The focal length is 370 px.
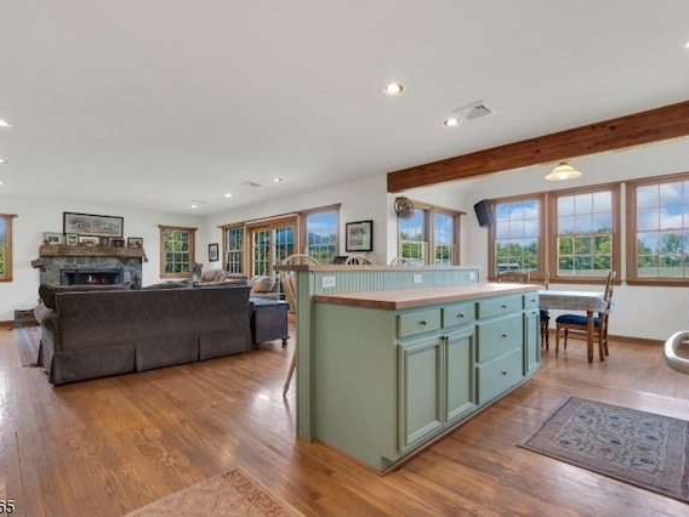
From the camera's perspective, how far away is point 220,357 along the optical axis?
4338 millimetres

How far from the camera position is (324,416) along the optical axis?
2.28m

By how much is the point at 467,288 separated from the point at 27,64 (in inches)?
140

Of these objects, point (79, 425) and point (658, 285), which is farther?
point (658, 285)

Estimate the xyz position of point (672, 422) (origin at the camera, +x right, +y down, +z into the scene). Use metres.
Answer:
(2.26, 1.13, 2.59)

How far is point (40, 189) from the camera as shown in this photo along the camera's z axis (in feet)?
20.6

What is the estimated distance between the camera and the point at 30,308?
690 cm

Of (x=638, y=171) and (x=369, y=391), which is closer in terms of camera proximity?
(x=369, y=391)

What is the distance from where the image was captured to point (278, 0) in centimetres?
188

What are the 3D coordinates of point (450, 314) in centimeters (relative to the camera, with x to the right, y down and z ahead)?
(67, 36, 234)

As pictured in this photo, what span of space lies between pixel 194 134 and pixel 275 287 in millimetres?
3315

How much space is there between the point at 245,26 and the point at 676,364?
236cm

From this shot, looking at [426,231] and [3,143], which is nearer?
[3,143]

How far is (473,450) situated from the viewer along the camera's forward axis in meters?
2.21

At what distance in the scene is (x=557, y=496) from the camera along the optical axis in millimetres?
1793

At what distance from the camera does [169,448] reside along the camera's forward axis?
2.19 metres

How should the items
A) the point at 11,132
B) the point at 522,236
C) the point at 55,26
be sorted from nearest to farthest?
1. the point at 55,26
2. the point at 11,132
3. the point at 522,236

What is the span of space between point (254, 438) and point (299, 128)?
2.76m

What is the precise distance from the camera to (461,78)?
8.93ft

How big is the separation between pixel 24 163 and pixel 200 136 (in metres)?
2.75

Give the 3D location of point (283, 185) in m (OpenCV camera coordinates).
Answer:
(-1.04, -1.24, 6.20)

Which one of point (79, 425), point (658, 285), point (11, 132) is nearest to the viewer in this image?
point (79, 425)

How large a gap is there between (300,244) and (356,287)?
4.73 m
